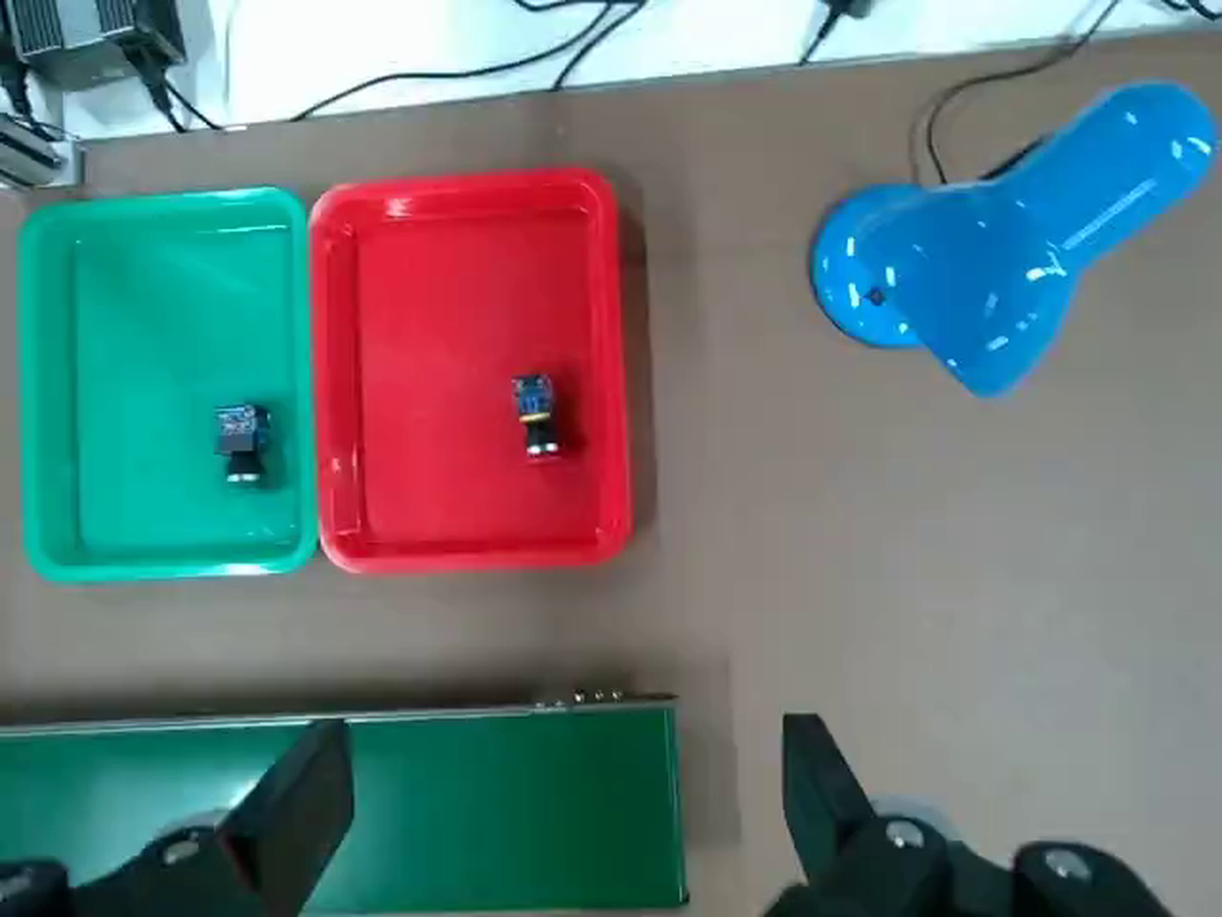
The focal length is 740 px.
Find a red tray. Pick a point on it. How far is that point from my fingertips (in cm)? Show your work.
Where the fingertips would meet: at (572, 721), depth ≈ 15.6 cm
Red tray: at (459, 247), depth ≈ 65.1 cm
Ahead = object depth - fingertip depth = 65.1 - 15.6 = 49.5 cm
Right of the fingertips ≈ -12.7 cm
Down from the fingertips ≈ -24.4 cm
Total distance = √(ahead² + right² + down²) = √(49.5² + (-12.7)² + (-24.4)²) = 56.6 cm
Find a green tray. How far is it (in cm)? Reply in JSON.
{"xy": [113, 247], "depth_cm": 66.9}
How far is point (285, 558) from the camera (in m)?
0.62
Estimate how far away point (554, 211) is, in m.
0.64
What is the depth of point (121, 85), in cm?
67.6
